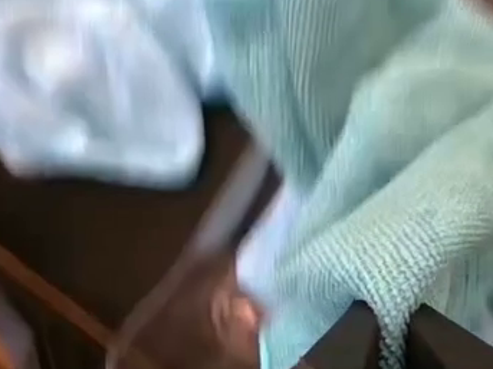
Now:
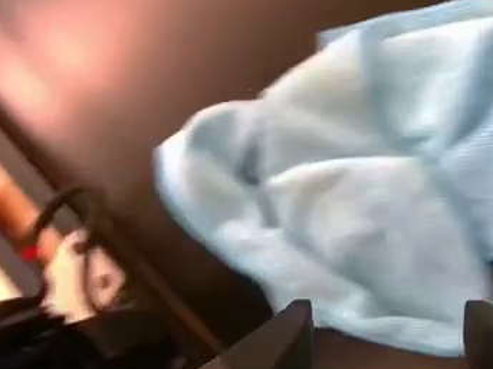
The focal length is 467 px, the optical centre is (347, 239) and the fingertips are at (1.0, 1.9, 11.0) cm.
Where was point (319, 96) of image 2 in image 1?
out of view
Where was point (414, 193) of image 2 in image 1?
[124, 21]
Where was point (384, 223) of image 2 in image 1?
[101, 57]
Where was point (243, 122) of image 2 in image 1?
out of view
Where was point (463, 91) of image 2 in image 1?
out of view
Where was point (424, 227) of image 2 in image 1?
[137, 59]
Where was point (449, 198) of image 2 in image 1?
[152, 30]
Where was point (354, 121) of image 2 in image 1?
out of view
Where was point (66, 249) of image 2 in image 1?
out of view
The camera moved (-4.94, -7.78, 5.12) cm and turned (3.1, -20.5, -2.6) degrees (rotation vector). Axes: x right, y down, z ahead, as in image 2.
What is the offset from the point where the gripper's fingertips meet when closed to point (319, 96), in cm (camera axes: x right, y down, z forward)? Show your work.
Same point in image 1: out of view, so can't triangulate
Depth ≈ 23.1 cm
Right of the camera = (x − centre x) × depth ÷ focal length = (319 − 347) × 23.1 ÷ 467 = -1.4 cm
Down from the camera = (y − centre y) × depth ÷ focal length = (96 − 239) × 23.1 ÷ 467 = -7.1 cm
Offset = (right, down, depth) − fingertips = (-1.4, -7.1, 23.1) − (1.0, 1.9, 11.0) = (-2.4, -9.0, 12.1) cm
Would the fingertips close on that exact spot? no
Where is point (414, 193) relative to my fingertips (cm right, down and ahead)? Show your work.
Same point in image 1: (124, 21)
Lens distortion: small
Without the rotation = (124, 21) rotated by (-3.1, 20.5, 2.6) degrees = (317, 64)
Shift in y = 64 − 193 = -129 px
Pixels from centre = 64 − 239 = -175 px
Depth = (focal length × move down − pixels from centre × move ahead) ÷ shift = (467 × (-7.78) − (-175) × 5.12) ÷ (-129) = (-3633.26 − (-896)) ÷ (-129) = -2737.26 ÷ (-129) = 21.2 cm
Right of the camera = (x − centre x) × depth ÷ focal length = (414 − 347) × 21.2 ÷ 467 = 3.0 cm
Down from the camera = (y − centre y) × depth ÷ focal length = (193 − 239) × 21.2 ÷ 467 = -2.1 cm
Offset = (right, down, depth) − fingertips = (3.0, -2.1, 21.2) − (1.0, 1.9, 11.0) = (2.0, -4.0, 10.2) cm
Would the fingertips close on that exact spot? no
